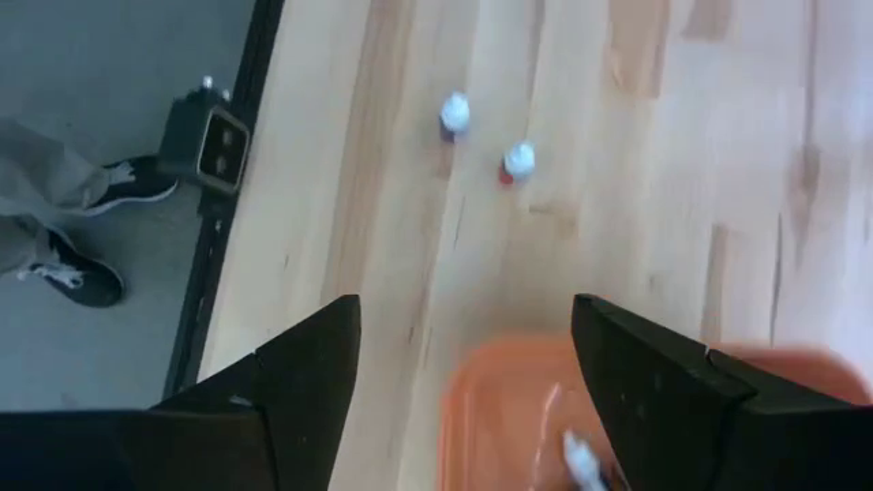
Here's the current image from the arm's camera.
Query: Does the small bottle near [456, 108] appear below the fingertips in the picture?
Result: No.
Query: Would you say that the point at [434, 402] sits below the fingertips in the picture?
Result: Yes.
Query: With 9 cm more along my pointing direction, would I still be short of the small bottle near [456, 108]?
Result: Yes
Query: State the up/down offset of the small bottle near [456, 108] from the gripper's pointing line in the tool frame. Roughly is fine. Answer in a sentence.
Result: The TCP, moving up or down in the tool frame to center on the small bottle near [456, 108], needs to go 4 cm up.
